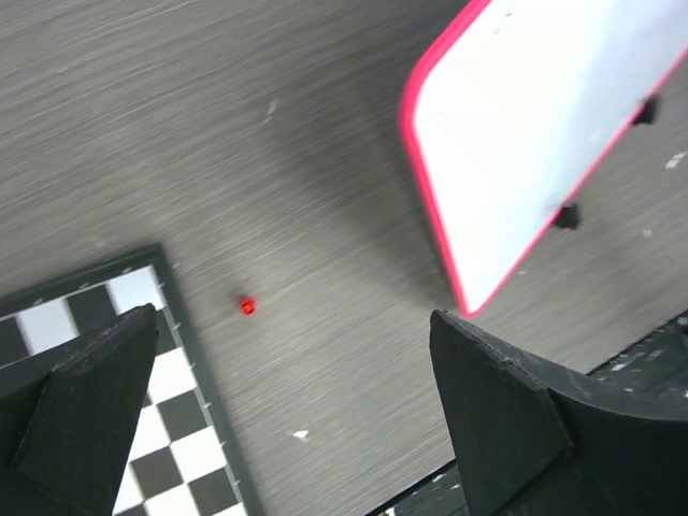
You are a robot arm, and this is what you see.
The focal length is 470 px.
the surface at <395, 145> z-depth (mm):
448
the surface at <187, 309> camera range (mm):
391
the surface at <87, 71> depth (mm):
370
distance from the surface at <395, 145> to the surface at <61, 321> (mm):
328
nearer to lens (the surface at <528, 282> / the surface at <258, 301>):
surface at <258, 301>
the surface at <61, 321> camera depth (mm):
344
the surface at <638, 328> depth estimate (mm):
525
